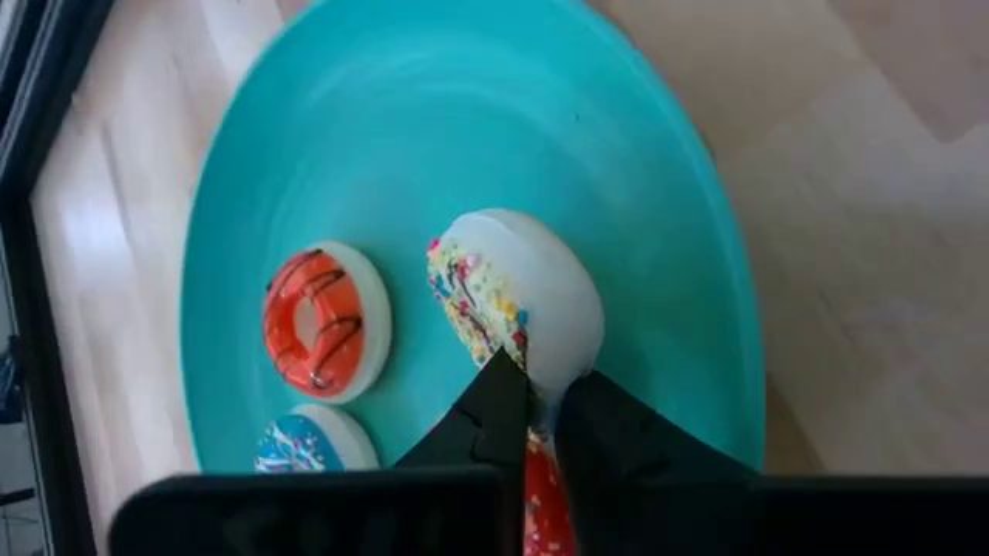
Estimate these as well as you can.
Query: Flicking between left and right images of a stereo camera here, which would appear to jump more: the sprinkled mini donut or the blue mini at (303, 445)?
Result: the sprinkled mini donut
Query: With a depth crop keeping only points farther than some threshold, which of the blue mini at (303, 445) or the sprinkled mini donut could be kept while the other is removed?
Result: the blue mini
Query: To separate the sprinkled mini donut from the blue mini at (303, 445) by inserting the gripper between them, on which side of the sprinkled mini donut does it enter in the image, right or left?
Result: left
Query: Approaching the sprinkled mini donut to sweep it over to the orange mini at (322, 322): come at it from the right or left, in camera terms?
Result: right
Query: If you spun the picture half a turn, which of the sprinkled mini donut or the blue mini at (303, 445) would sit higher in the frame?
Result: the blue mini
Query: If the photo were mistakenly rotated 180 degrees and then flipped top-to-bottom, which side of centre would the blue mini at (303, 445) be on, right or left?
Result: right
